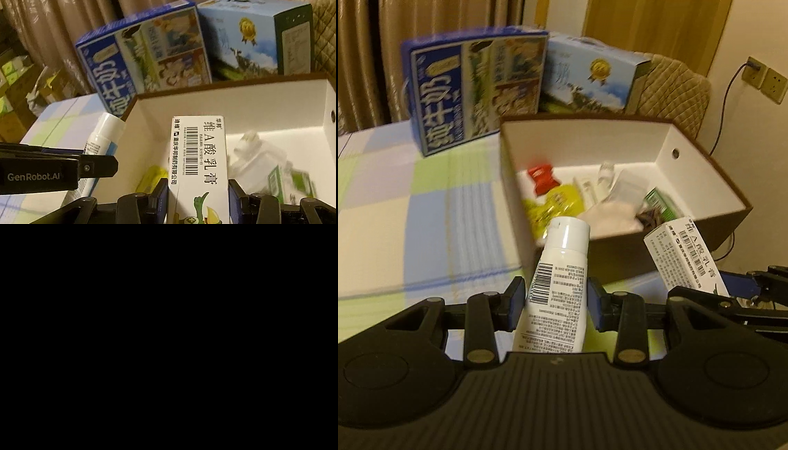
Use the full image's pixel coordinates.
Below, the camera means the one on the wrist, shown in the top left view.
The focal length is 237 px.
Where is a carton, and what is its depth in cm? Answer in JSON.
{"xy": [198, 181], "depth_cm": 13.5}
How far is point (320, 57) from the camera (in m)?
0.541
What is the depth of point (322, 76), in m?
0.343
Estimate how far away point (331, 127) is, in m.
0.356
